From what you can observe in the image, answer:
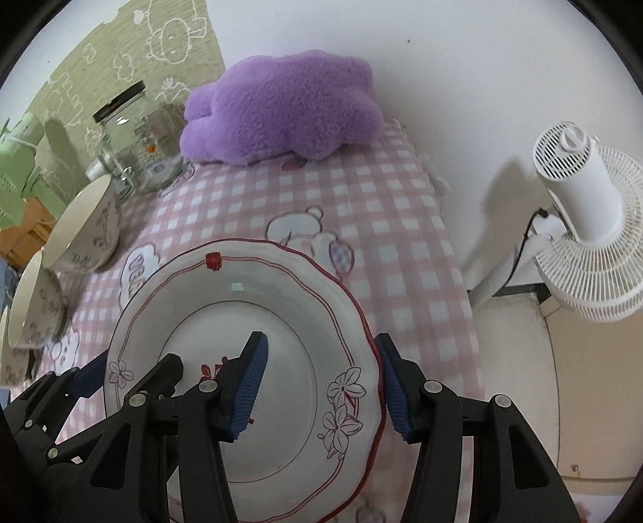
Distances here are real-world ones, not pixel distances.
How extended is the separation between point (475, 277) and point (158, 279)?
778 millimetres

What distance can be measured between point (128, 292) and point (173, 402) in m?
0.17

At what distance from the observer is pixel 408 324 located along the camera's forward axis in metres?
0.14

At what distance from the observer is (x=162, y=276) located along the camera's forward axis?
13.7 cm

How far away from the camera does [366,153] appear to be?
0.23 metres

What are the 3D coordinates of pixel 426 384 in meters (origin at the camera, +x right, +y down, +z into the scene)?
(0.037, 0.038, 0.075)

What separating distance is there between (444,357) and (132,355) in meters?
0.20

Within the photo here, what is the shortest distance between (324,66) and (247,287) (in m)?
0.21

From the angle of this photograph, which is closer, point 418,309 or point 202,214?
point 418,309

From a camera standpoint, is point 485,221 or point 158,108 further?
point 485,221

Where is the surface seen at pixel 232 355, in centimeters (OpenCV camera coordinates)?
(-5.0, 4.6, 13.2)

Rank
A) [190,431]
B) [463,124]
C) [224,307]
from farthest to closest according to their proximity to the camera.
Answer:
[463,124] → [224,307] → [190,431]

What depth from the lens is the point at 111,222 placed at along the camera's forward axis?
6.99 inches

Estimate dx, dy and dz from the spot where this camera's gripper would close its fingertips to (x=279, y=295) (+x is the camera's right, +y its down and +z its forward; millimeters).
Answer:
(-22, -26, 1)

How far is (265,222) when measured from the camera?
7.65 inches

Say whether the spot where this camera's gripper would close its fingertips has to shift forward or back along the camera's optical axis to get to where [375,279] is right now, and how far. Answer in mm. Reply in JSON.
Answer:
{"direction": "forward", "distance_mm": 29}

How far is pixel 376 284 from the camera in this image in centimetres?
15.7

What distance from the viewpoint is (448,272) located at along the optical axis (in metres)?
0.15

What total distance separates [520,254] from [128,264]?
0.51 meters

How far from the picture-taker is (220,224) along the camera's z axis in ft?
0.66

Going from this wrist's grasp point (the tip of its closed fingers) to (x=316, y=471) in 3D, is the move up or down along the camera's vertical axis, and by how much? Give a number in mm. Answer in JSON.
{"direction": "down", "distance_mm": 50}

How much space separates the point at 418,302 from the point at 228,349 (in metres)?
0.12

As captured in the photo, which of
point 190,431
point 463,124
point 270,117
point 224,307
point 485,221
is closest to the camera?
point 190,431

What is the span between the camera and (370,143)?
0.22 m

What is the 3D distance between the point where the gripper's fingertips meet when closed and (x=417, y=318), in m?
0.06

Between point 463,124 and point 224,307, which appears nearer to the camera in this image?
point 224,307

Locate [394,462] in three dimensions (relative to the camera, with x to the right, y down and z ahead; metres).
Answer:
(0.041, 0.102, 0.103)
